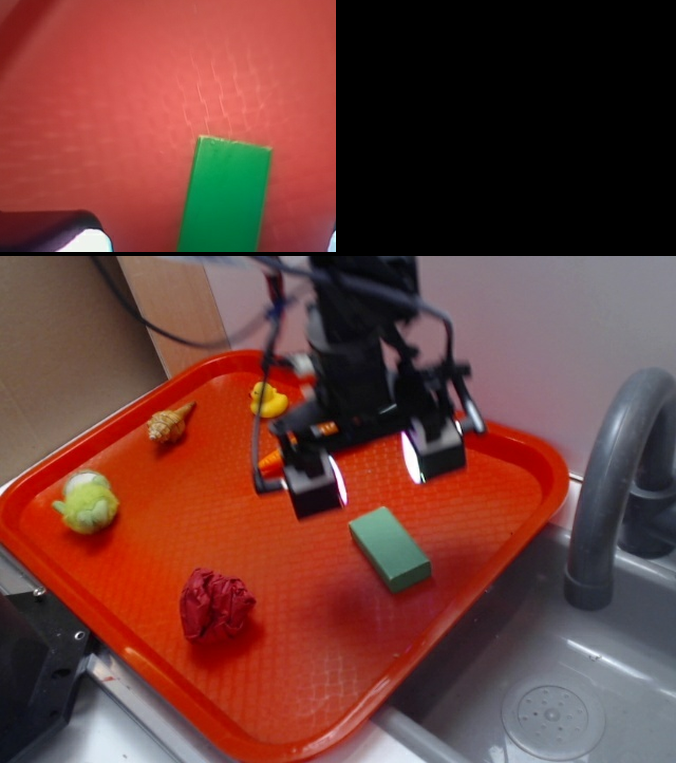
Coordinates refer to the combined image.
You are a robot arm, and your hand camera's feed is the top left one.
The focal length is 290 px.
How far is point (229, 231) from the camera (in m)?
0.111
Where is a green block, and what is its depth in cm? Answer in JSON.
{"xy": [222, 222], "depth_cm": 11.2}
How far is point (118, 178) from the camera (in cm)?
13.0
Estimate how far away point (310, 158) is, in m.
0.129
